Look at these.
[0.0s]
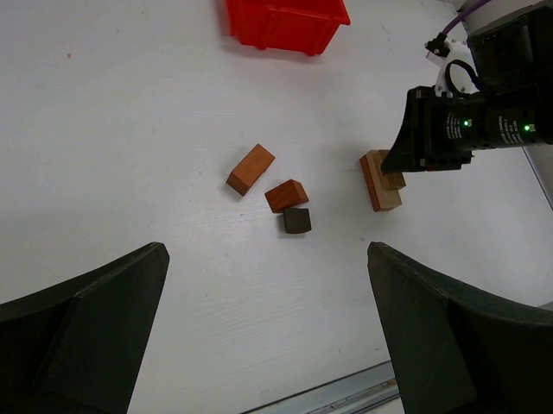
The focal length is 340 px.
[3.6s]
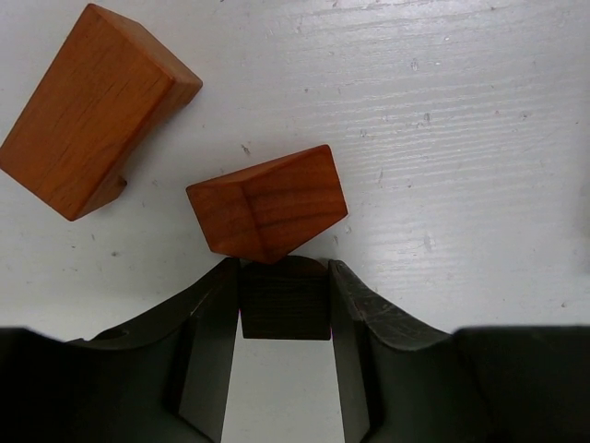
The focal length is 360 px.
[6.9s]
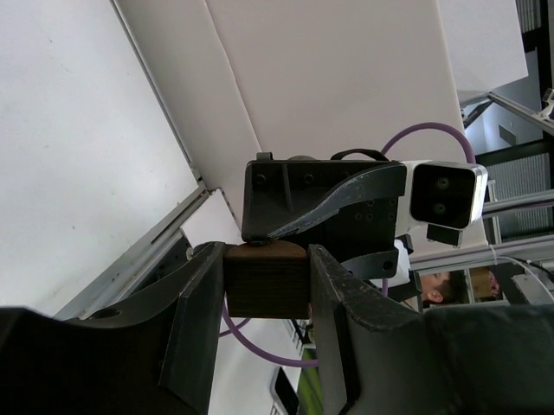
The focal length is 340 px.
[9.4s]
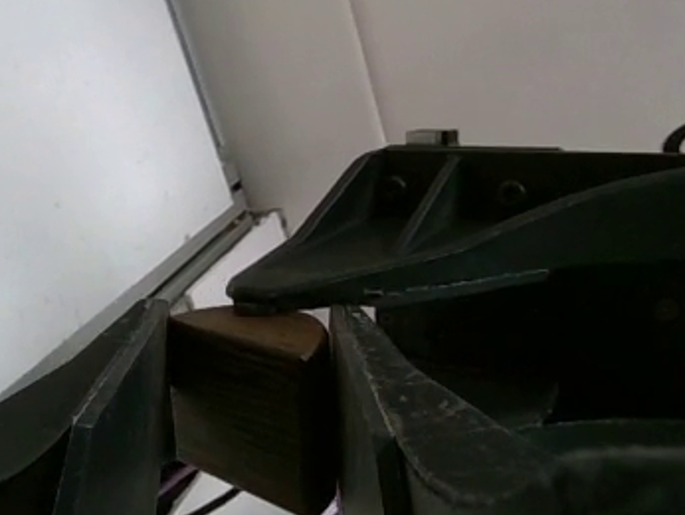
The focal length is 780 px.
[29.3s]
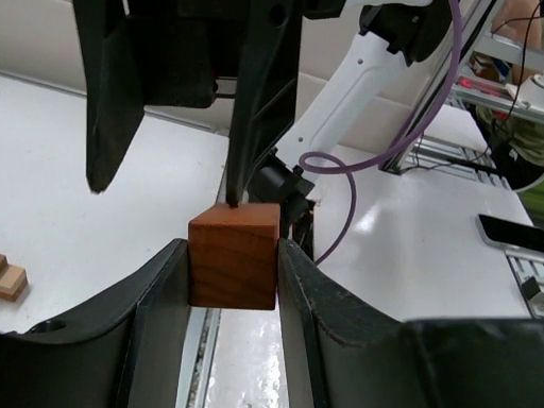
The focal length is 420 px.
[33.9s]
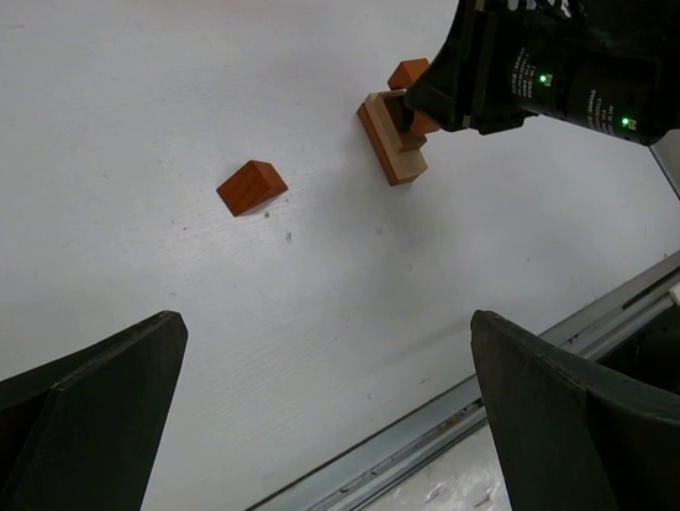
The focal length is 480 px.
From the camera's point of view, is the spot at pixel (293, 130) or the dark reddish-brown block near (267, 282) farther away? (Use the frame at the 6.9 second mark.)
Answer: The spot at pixel (293, 130)
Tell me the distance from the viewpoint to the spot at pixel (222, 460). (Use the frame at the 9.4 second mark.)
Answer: 0.139m
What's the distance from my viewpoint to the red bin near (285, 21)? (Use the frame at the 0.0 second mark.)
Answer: 0.491m
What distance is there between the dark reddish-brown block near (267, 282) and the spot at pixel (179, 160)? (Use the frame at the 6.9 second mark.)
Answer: 0.611m
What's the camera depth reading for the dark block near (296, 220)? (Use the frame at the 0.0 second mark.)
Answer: 0.429m
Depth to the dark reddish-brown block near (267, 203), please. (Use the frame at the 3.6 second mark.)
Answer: 0.117m
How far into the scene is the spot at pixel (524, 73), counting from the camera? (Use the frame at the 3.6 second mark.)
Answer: 0.124m
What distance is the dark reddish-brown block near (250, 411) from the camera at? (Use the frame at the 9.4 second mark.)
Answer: 0.134m
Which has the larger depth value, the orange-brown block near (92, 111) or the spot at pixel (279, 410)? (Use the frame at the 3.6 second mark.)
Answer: The spot at pixel (279, 410)
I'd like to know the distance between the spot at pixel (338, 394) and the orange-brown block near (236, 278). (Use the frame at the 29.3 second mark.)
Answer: 0.082m
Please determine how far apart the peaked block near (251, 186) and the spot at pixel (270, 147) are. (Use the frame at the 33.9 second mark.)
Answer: 0.060m
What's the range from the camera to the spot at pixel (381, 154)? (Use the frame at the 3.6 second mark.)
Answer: 0.135m
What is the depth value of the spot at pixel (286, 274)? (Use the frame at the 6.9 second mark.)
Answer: 0.135m
